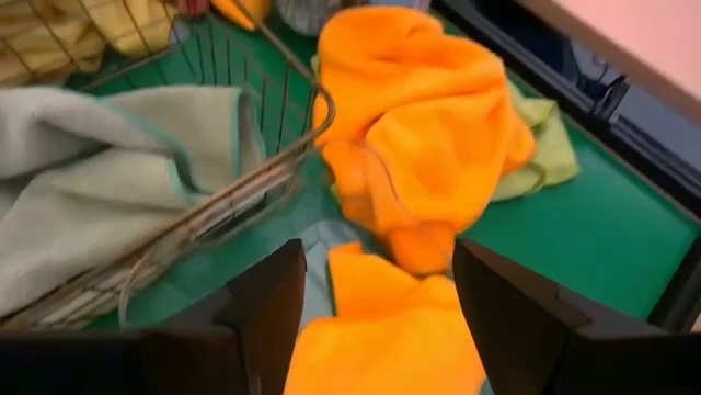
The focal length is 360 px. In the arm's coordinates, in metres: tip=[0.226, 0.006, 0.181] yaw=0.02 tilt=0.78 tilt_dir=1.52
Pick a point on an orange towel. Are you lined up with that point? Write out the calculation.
Orange towel: pixel (386, 340)
Where the gripper would land if lowered vertically: (349, 311)
Offset right in the picture ~ 0.018 m
Offset up in the picture ~ -0.019 m
Picture right, in the arm's axes = (cos(yaw), sin(yaw)) = (cos(0.02), sin(0.02)) = (1.000, 0.020)
Picture up, in the arm's axes = (-sin(yaw), cos(yaw)) = (-0.020, 1.000)
Move = offset right * picture right + offset up * picture up = 0.018 * (1.000, 0.020) + (-0.019) * (-0.020, 1.000) = (0.018, -0.019) m
Goal = tip + move = (0.226, 0.006) + (0.018, -0.019) = (0.244, -0.013) m
Distance to move = sqrt(0.018**2 + (-0.019)**2) = 0.026 m
Lined up (within 0.02 m)? 0.026 >= 0.02, so no
